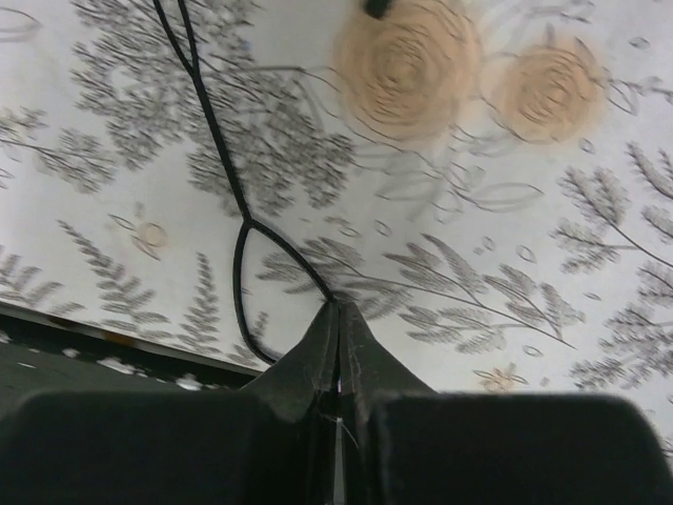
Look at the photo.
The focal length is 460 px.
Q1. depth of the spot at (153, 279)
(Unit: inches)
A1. ~5.8 inches.

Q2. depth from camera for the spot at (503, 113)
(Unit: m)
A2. ~0.131 metres.

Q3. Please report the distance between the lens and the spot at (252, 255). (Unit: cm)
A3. ~14.5 centimetres.

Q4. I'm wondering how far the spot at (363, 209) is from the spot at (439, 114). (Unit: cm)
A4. ~3.6 centimetres.

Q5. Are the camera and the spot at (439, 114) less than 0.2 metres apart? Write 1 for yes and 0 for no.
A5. 1

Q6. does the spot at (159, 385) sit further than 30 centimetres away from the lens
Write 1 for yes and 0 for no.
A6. 0

